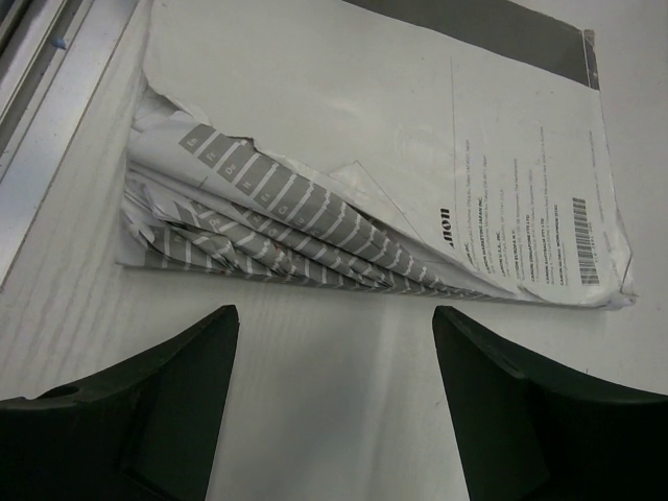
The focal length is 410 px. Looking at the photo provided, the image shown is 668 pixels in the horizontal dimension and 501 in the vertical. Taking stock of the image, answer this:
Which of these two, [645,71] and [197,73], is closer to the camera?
[197,73]

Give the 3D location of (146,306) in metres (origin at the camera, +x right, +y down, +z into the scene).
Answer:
(-0.072, 0.020, 0.152)

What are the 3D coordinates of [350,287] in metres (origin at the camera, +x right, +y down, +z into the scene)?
(0.005, 0.015, 0.176)

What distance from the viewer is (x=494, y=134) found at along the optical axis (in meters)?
0.23

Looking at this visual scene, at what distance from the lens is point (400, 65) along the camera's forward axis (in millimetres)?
213

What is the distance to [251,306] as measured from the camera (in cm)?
16.5

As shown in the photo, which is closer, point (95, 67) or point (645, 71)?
point (95, 67)

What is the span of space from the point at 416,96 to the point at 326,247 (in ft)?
0.34

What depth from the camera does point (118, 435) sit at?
69 mm

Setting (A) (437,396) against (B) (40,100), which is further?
(A) (437,396)

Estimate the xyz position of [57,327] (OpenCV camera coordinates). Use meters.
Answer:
(-0.097, 0.026, 0.141)

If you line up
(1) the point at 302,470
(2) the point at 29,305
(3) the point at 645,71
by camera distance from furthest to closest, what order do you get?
1. (3) the point at 645,71
2. (1) the point at 302,470
3. (2) the point at 29,305

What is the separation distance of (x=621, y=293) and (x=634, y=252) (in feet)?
0.18

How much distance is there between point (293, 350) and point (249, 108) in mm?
105

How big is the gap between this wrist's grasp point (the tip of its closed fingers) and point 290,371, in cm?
3.5

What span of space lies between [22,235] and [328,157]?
12.1cm

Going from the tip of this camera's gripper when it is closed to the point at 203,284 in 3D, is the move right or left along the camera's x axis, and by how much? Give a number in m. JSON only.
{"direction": "left", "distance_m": 0.051}

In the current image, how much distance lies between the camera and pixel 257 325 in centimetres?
16.5

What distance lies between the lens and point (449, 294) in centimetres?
19.4

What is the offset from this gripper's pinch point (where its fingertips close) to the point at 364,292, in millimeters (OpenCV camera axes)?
(13, -6, 35)

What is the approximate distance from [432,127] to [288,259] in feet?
0.36

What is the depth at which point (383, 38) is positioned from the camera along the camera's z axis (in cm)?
21.2

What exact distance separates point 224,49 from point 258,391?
14.6 centimetres

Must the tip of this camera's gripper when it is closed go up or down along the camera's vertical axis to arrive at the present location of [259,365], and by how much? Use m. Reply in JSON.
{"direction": "down", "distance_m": 0.021}

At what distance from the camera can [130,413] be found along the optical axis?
0.240ft

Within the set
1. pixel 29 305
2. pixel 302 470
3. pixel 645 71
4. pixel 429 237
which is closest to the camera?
pixel 29 305

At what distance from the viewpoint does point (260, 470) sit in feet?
0.51
